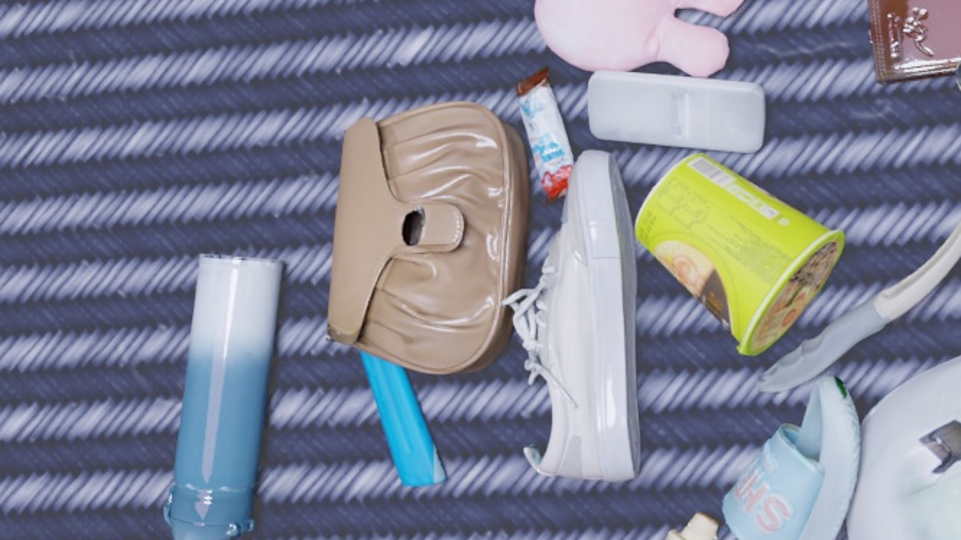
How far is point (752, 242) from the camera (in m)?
0.900
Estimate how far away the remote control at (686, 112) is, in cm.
100.4
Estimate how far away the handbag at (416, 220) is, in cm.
99.5
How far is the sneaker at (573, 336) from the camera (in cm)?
97.4
